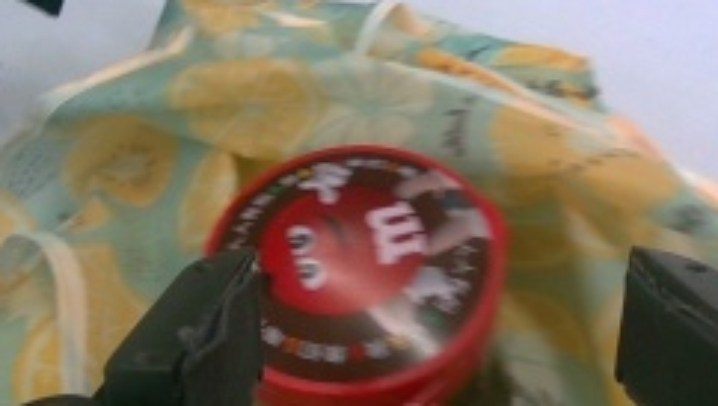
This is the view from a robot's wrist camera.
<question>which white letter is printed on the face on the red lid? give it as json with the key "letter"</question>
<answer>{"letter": "m"}</answer>
<question>Estimate the camera's range to point [476, 173].</question>
<answer>0.159 m.</answer>
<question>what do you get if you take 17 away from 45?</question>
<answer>28</answer>
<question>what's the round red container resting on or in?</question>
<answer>it's resting on or in a teal bag with yellow citrus fruit on it.</answer>
<question>Compare the depth of point [375, 117] and point [541, 54]. Which is farther?</question>
<answer>point [541, 54]</answer>
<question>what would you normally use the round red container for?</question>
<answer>it's used for holding things like sweets or other small items.</answer>
<question>What's the z-distance of the jar at [378, 303] from the camera?</question>
<answer>0.126 m.</answer>
<question>i need the depth for point [45, 312]</question>
<answer>0.172 m from the camera.</answer>
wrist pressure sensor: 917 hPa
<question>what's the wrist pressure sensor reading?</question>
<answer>917 hPa</answer>
